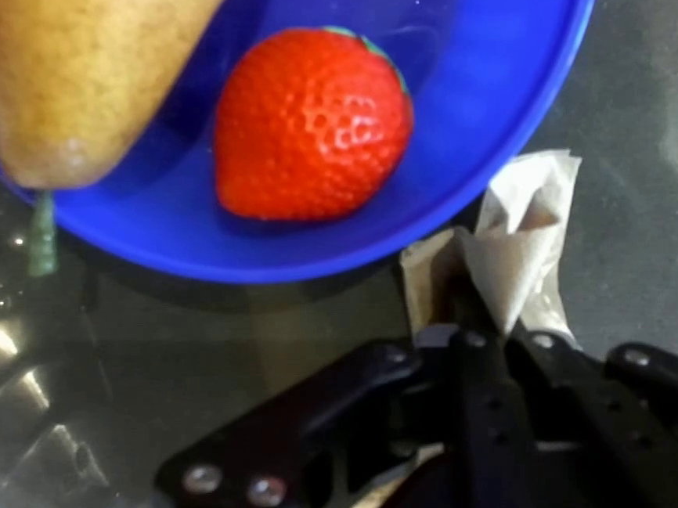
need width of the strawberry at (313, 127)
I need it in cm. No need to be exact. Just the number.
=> 4
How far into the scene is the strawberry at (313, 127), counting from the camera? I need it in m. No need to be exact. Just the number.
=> 0.11
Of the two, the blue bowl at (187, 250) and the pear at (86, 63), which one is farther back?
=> blue bowl
